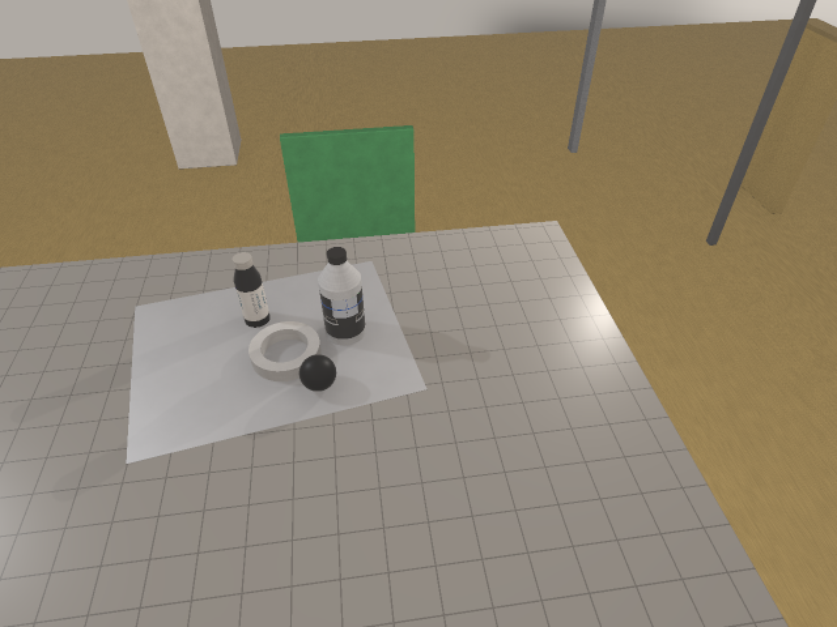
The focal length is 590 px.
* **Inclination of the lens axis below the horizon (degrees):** 42
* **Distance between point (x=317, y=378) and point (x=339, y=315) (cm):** 11.6
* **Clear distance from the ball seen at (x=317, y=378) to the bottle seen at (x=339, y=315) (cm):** 6.2
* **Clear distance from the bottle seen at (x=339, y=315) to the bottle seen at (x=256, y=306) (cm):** 10.6
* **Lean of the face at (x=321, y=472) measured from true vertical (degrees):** 90
